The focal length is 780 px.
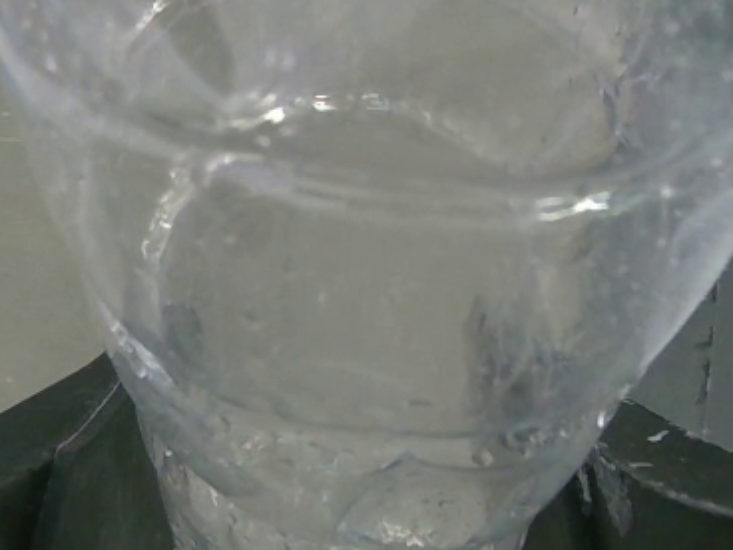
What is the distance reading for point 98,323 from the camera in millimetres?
357

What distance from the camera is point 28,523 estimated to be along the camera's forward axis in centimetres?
7.1

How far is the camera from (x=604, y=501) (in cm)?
8.4

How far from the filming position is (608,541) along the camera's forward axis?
8.3 centimetres

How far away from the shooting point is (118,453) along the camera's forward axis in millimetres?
97

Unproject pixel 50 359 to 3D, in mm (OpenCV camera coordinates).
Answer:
(-144, 39, 351)

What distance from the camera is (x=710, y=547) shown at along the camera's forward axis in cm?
6.3

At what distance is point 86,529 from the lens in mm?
84

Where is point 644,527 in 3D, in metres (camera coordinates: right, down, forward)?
(0.026, 0.023, 0.075)

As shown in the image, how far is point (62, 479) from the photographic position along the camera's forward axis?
77mm

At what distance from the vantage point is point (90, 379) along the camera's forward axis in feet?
0.347

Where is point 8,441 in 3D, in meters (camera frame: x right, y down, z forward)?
(-0.038, 0.018, 0.083)
